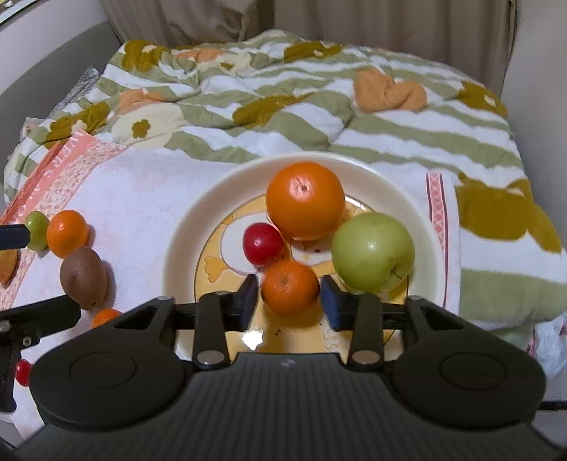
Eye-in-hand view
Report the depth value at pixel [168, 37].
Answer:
Roughly 1.119 metres from the viewpoint.
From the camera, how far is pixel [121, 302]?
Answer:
About 0.196 metres from the camera.
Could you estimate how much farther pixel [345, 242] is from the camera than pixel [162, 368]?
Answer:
About 0.111 metres.
